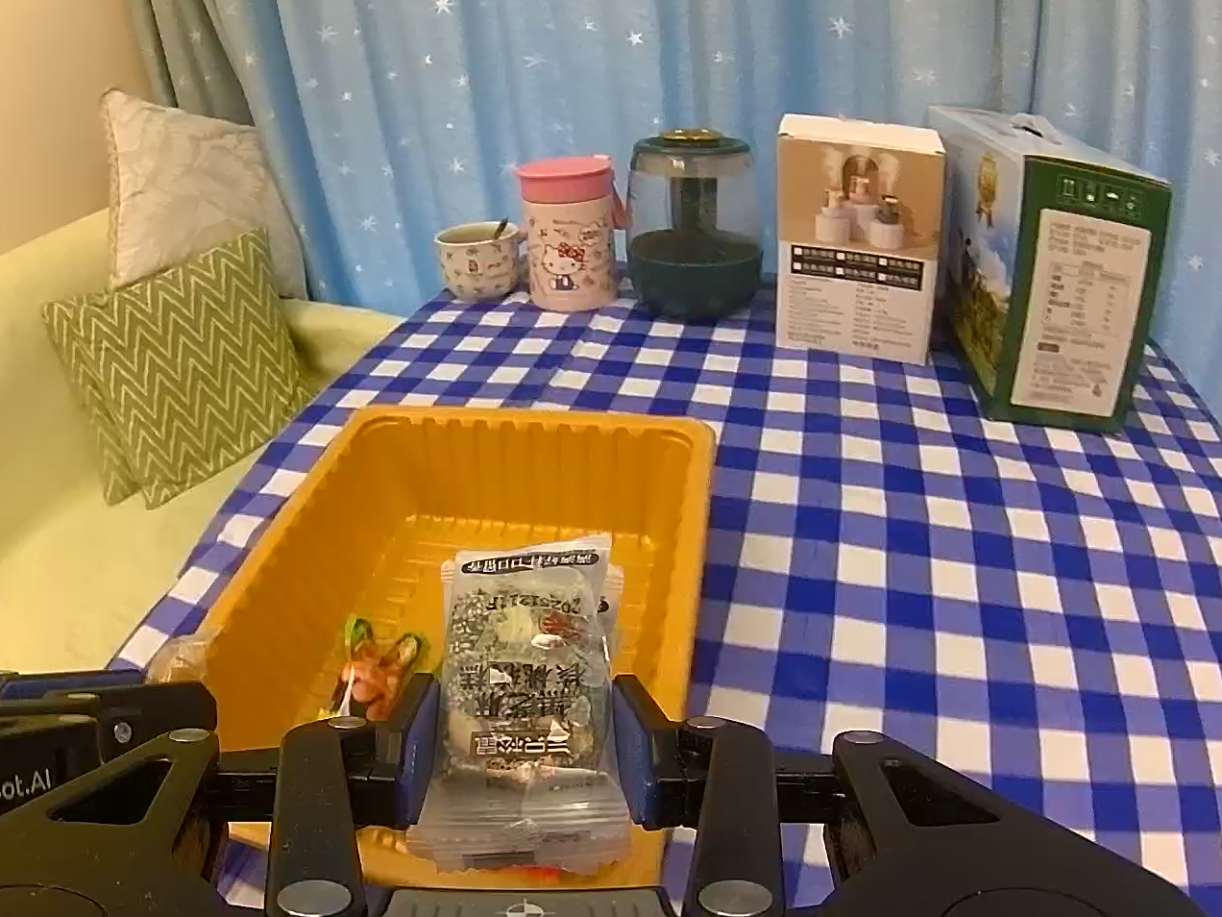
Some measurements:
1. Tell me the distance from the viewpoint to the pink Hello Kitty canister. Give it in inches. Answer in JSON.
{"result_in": 24.0}
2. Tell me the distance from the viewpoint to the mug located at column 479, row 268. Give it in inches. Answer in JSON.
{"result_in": 27.0}
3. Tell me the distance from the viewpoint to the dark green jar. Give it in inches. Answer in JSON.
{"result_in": 22.5}
